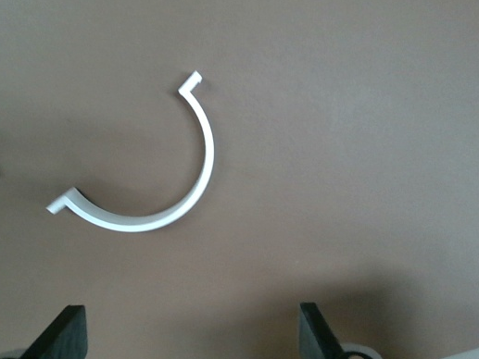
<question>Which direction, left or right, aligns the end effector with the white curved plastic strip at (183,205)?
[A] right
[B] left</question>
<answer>B</answer>
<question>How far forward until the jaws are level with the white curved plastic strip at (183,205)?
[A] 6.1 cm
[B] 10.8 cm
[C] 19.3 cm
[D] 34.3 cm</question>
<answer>C</answer>
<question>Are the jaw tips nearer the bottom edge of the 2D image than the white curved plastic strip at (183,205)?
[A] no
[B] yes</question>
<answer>B</answer>
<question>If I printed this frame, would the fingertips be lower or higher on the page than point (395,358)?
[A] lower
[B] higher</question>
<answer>B</answer>
